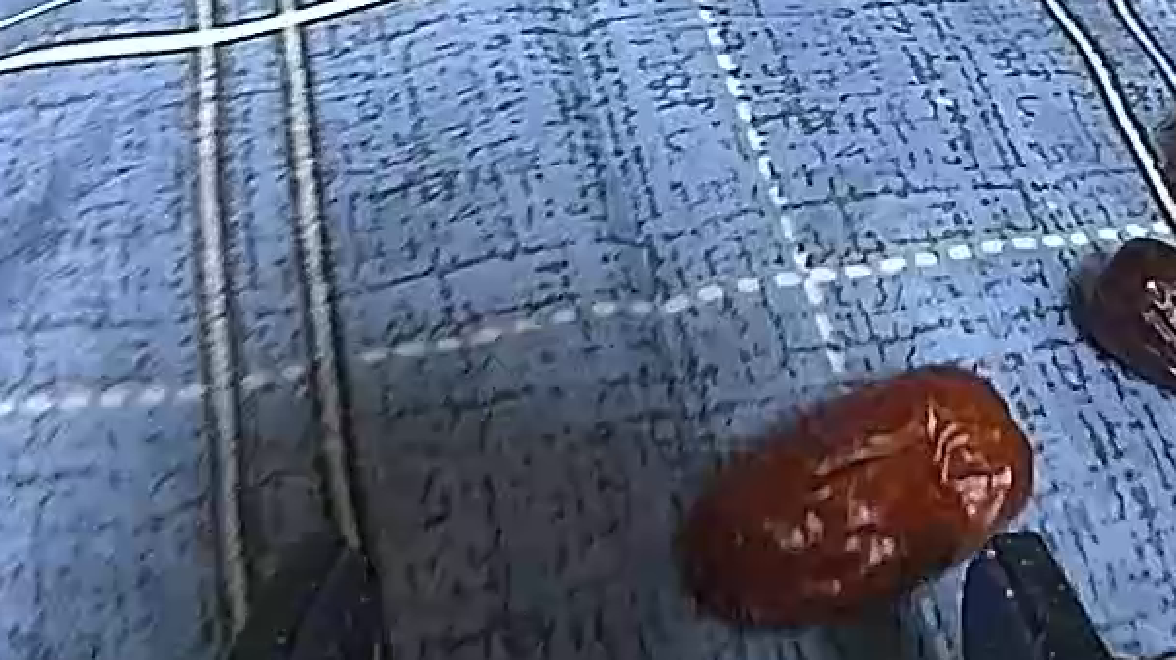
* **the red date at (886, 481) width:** 24 mm
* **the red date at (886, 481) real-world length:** 44 mm
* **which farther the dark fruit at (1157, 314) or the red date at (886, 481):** The dark fruit
